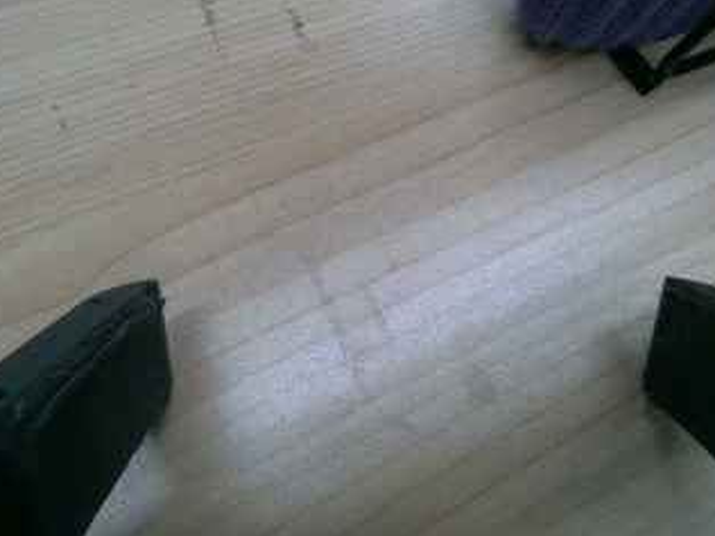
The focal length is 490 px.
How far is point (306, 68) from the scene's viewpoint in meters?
0.12

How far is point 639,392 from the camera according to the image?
0.10m

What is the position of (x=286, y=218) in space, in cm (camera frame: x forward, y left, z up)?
(11.2, 1.6, 1.1)

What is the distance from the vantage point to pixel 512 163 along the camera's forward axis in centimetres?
11.5

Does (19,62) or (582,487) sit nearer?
(582,487)

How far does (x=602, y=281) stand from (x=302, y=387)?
0.223ft

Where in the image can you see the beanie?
(623, 16)

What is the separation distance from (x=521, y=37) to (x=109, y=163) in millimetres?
109

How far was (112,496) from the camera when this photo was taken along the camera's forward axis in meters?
0.09

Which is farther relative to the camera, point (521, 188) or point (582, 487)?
point (521, 188)

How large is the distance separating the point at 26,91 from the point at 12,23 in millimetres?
24

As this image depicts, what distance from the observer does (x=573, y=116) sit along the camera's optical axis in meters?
0.12

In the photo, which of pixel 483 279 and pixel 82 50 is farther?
pixel 82 50

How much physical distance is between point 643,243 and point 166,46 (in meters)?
0.13

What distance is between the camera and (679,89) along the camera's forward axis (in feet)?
0.40

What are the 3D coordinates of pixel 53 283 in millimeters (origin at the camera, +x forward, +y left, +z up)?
(107, 67, -3)

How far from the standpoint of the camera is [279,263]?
108 mm

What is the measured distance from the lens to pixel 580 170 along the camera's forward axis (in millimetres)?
115
